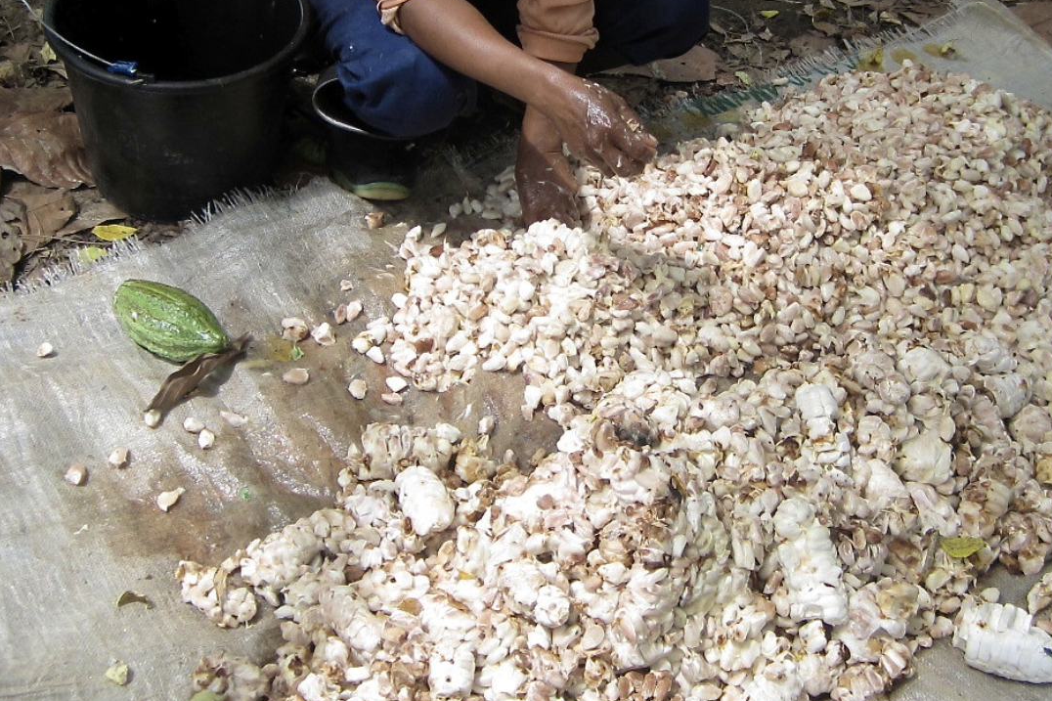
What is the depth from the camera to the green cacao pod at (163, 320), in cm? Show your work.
Edges: (119, 286), (223, 351)
True span across the line of sight ≈ 21.2 cm
Apparent span = √((223 − 119)² + (351 − 286)²) = 123 px
Focal length ≈ 1190 px
Distance from the camera = focal length × true span / apparent span = 1190 × 21.2 / 123 = 205.1 cm
